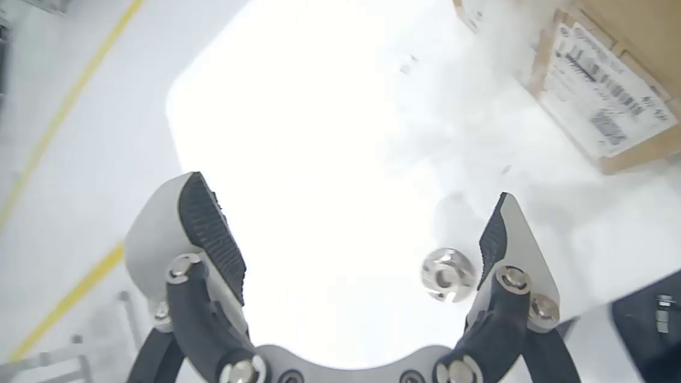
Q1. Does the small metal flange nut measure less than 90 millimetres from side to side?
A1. Yes.

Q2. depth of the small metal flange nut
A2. 297 millimetres.

